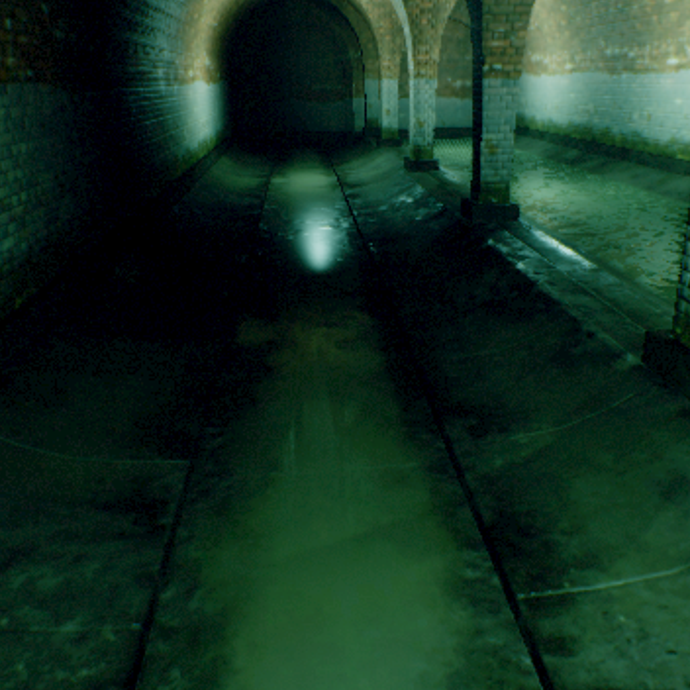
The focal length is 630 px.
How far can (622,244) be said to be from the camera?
8962mm

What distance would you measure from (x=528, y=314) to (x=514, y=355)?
64 centimetres

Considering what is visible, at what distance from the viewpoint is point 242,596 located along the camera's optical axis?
312cm

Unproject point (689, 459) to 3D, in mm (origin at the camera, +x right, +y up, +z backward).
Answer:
(1833, -597, -3375)

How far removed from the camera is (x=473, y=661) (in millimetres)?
2753

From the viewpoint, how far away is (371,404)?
4810mm

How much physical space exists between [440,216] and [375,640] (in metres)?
7.14

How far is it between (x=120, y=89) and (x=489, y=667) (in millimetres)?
7582

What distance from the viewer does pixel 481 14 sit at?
730 cm

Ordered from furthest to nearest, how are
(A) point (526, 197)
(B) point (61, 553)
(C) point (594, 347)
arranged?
(A) point (526, 197), (C) point (594, 347), (B) point (61, 553)

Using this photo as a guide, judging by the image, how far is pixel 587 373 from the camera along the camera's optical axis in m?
4.41

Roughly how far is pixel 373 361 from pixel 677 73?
10.3 m

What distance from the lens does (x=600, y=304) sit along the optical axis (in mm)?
5305

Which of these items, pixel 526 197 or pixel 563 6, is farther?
pixel 563 6

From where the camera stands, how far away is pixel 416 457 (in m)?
4.15

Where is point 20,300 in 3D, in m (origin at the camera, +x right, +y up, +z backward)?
(-2.55, 0.36, -4.94)

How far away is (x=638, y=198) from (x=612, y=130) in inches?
157

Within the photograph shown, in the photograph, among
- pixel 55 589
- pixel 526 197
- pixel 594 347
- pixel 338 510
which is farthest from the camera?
pixel 526 197

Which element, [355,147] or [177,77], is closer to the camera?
[177,77]

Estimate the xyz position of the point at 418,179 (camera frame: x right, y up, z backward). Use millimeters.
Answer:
(1426, 3235, -11913)

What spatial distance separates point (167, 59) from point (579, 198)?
8110mm

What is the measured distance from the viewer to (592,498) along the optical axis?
3422 millimetres
